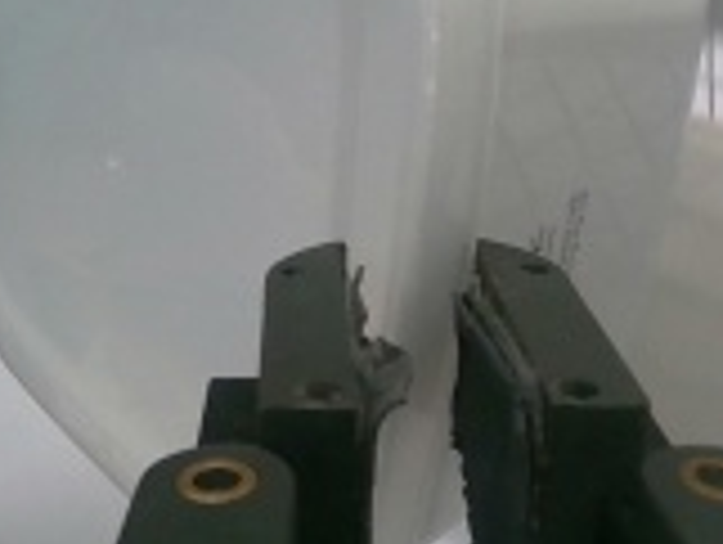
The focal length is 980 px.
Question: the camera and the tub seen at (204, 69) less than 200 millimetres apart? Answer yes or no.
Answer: Yes.

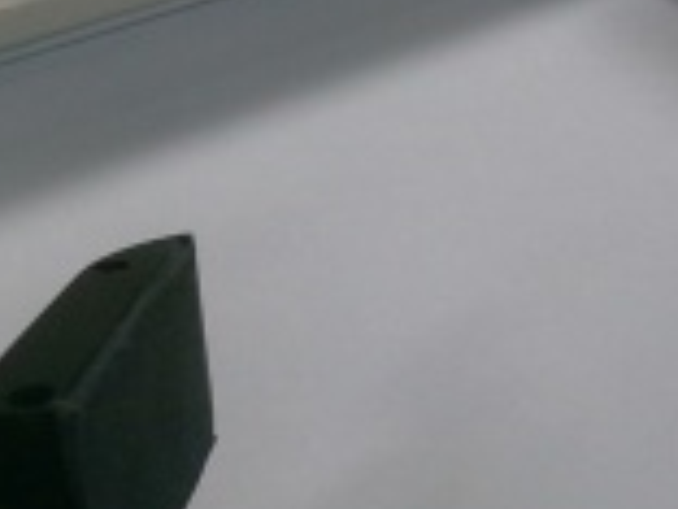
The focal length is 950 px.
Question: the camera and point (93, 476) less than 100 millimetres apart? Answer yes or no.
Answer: Yes.

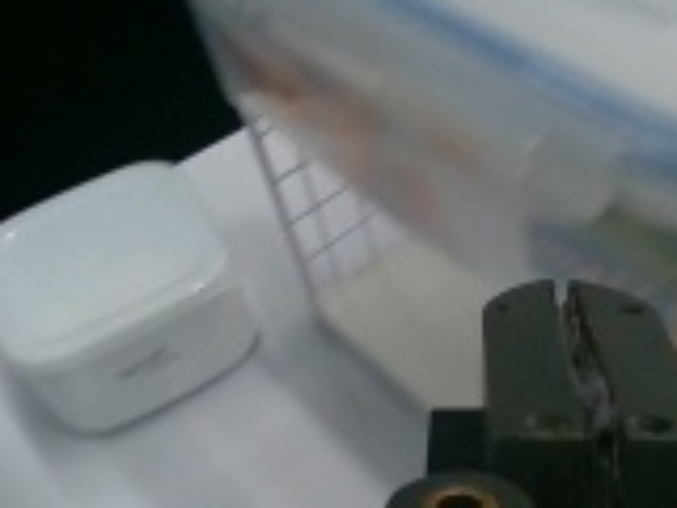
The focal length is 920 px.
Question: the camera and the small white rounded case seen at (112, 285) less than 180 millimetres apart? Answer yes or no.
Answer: No.

